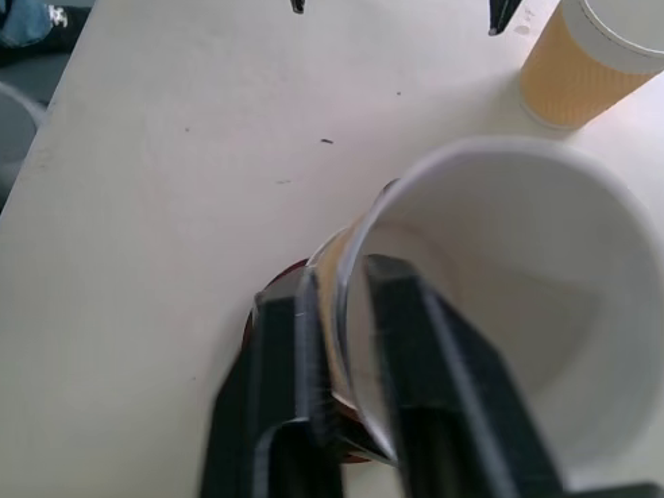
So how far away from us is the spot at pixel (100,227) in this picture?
26.2 centimeters

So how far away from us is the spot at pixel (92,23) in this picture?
30.1 centimeters

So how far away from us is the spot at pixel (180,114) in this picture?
29.3 centimeters

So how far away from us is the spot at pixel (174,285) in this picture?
26.1 centimeters

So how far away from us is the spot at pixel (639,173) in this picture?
34.9 centimeters

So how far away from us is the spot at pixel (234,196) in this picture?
28.5 centimeters

